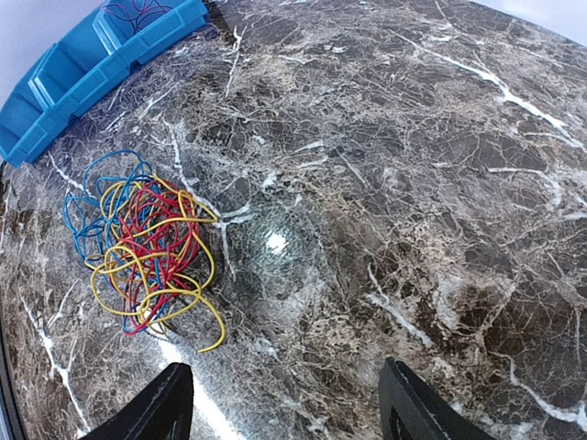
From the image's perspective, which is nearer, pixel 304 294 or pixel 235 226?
pixel 304 294

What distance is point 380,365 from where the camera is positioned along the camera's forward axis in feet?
0.505

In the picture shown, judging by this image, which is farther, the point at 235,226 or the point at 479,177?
the point at 235,226

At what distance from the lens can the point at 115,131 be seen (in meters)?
0.371

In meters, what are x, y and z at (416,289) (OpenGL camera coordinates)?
(0.075, -0.039, -0.165)

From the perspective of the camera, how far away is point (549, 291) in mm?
133

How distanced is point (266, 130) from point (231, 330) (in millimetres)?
165

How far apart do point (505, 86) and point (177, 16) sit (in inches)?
17.48

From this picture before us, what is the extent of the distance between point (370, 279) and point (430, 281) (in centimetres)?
3.6

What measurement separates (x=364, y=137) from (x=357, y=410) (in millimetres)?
183

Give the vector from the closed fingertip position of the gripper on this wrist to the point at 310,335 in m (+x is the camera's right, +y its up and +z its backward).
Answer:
(0.015, -0.015, -0.082)

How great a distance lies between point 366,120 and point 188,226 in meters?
0.162

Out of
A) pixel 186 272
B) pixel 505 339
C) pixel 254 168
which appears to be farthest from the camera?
pixel 254 168

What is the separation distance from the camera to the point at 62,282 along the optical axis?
27.8 cm

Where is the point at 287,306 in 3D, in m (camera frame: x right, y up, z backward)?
(0.002, -0.053, -0.188)

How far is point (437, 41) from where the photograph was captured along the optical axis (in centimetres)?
24.6

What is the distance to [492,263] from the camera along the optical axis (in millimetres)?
154

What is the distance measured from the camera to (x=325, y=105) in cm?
25.3

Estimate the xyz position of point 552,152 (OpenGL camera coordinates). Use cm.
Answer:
(19.1, 4.9, -16.4)

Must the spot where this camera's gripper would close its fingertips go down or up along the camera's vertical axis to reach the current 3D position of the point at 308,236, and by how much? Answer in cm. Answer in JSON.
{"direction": "up", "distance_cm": 4.1}

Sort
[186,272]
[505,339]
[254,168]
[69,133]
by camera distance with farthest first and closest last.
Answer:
[69,133]
[254,168]
[186,272]
[505,339]

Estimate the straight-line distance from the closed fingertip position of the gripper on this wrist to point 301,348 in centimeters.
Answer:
8.3

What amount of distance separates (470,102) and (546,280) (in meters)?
0.145

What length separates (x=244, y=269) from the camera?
0.209m

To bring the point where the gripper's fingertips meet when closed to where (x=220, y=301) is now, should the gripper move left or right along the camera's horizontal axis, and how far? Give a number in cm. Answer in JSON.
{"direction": "left", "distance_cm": 4.4}

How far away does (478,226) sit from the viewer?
16.7cm

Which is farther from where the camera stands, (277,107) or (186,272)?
(277,107)
